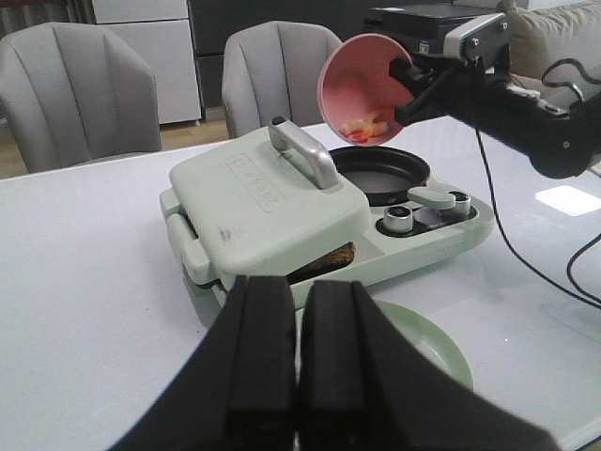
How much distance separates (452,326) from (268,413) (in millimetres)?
444

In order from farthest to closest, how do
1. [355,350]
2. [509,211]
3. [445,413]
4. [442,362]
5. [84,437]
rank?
[509,211], [442,362], [84,437], [355,350], [445,413]

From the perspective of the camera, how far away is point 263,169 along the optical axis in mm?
538

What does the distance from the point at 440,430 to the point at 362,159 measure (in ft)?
2.166

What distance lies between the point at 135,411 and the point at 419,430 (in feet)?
1.301

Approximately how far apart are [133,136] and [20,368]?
138.3 cm

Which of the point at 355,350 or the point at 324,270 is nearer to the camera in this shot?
the point at 355,350

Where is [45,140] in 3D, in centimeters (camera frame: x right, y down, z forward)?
(-84.9, -21.3, 154.2)

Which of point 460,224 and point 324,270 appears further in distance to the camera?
point 460,224

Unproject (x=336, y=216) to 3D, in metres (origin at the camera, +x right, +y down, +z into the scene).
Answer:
(0.034, 0.012, 0.443)

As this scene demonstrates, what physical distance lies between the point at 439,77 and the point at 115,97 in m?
1.434

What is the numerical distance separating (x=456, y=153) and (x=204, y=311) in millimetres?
593

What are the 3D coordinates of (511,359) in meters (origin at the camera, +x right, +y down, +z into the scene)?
(0.198, 0.146, 0.437)

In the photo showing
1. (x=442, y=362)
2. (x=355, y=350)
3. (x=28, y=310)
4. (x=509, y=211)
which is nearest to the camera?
(x=355, y=350)

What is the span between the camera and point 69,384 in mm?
423

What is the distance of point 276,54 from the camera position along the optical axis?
1.471 m

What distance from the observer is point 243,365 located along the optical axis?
0.265 ft

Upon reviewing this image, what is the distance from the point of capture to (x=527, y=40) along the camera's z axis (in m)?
1.855

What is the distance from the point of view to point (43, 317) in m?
0.505

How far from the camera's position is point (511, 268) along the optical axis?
1.837 ft

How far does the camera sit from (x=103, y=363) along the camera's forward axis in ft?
1.458

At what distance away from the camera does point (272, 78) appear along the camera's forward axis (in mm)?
1469
